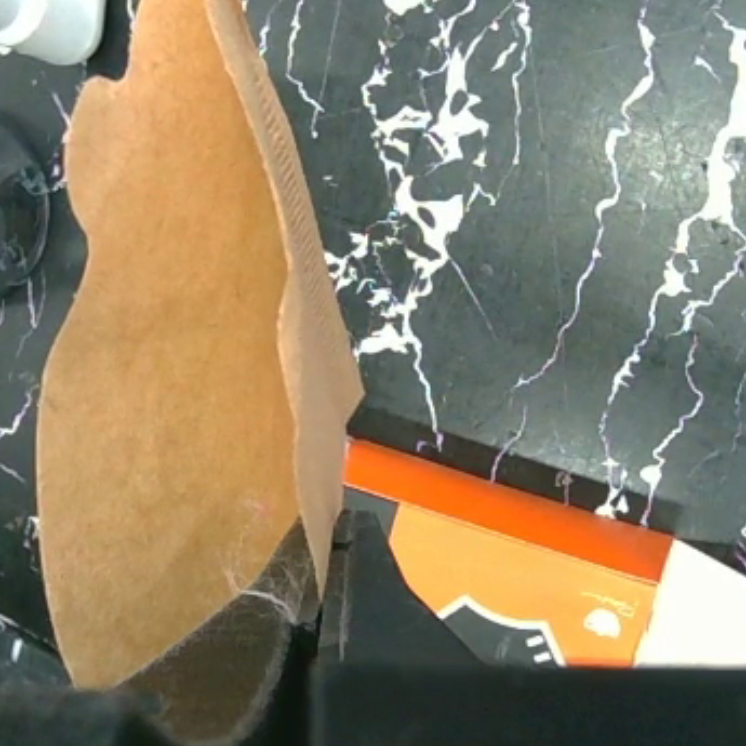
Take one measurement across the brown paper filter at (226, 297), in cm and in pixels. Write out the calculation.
Actual size ≈ 3.4 cm
Edge pixels: (84, 283), (335, 309)
Size in the image = √((335 - 84)² + (309 - 283)²) = 252 px
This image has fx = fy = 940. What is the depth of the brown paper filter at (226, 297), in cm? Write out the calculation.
Depth = focal length × actual size / size in the image = 940 × 3.4 / 252 = 12.7 cm
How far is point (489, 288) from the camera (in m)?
0.35
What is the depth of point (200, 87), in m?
0.12
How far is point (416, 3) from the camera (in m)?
0.35
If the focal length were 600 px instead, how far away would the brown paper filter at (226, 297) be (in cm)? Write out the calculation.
Depth = focal length × actual size / size in the image = 600 × 3.4 / 252 = 8.1 cm
